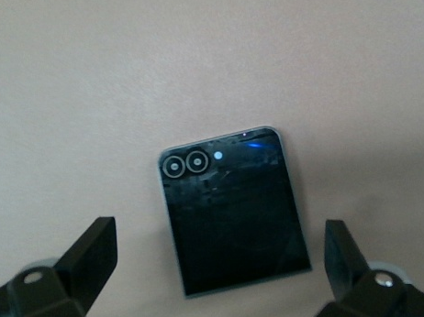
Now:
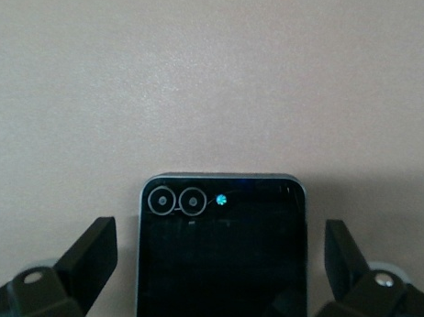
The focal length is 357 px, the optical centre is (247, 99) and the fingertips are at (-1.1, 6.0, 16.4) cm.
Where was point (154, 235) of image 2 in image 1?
[175, 193]
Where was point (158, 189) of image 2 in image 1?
[169, 159]
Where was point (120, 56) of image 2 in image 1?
[114, 67]
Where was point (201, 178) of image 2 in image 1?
[199, 143]
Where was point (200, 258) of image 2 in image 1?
[213, 204]
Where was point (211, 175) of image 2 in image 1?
[207, 140]
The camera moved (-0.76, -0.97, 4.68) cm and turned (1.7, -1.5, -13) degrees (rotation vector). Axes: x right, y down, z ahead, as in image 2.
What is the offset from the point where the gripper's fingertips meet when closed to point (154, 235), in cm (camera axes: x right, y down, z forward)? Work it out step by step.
Match in image 1: (175, 193)
Lens distortion: small
Corrected for the turn = (175, 193) rotated by (-1.7, 1.5, 13) degrees = (164, 186)
Disparity in y = 186 - 235 = -49 px
Pixels from centre = 186 - 99 = 87 px
Depth = (focal length * move down - pixels from centre * move ahead) / disparity = (357 * (-0.97) - 87 * 4.68) / (-49) = (-346.29 - 407.16) / (-49) = -753.45 / (-49) = 15.4 cm
Right of the camera = (x - centre x) * depth / focal length = (154 - 247) * 15.4 / 357 = -4.0 cm
Down from the camera = (y - centre y) * depth / focal length = (235 - 99) * 15.4 / 357 = 5.9 cm
From the fingertips = (right, down, depth) - fingertips = (-4.0, 5.9, 15.4) - (-1.1, 6.0, 16.4) = (-2.9, -0.1, -1.0) cm
If I closed now, would that point be between the fingertips? maybe
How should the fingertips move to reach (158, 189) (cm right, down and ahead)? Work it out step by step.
Match in image 1: (169, 159)
Lens distortion: small
Corrected for the turn = (169, 159) rotated by (-1.7, 1.5, 13) degrees = (166, 151)
Disparity in y = 151 - 189 = -38 px
Pixels from centre = 151 - 99 = 52 px
Depth = (focal length * move down - pixels from centre * move ahead) / disparity = (357 * (-0.97) - 52 * 4.68) / (-38) = (-346.29 - 243.36) / (-38) = -589.65 / (-38) = 15.5 cm
Right of the camera = (x - centre x) * depth / focal length = (158 - 247) * 15.5 / 357 = -3.9 cm
Down from the camera = (y - centre y) * depth / focal length = (189 - 99) * 15.5 / 357 = 3.9 cm
From the fingertips = (right, down, depth) - fingertips = (-3.9, 3.9, 15.5) - (-1.1, 6.0, 16.4) = (-2.8, -2.1, -0.9) cm
If I closed now, would that point be between the fingertips? no
